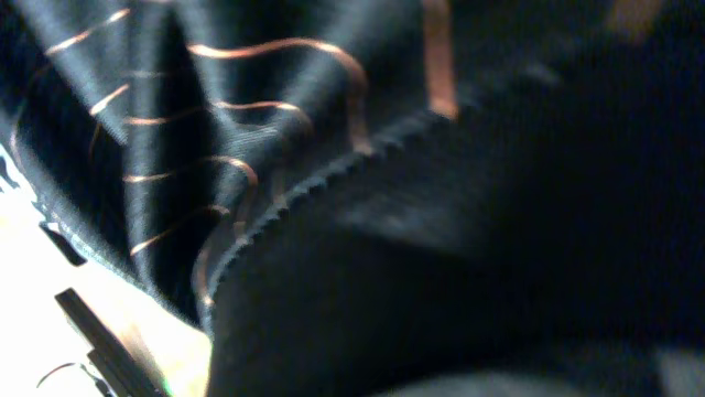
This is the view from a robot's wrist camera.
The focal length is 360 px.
**Question:** How far into the scene is the surface at (351, 87), counting from the camera, in cm?
**Answer:** around 6.9 centimetres

**Question:** Let me know the depth of the surface at (329, 96). Answer in cm.
**Answer:** around 7.3 centimetres

**Question:** From the viewpoint of this shot, is the surface at (343, 25) under 9 centimetres away? Reply YES or NO.
**Answer:** YES

**Question:** please estimate depth for the surface at (567, 116)
Answer in cm.
**Answer:** around 5.3 centimetres

**Question:** Where along the depth axis is the surface at (349, 323), counting from the camera, in cm?
**Answer:** around 5.9 centimetres

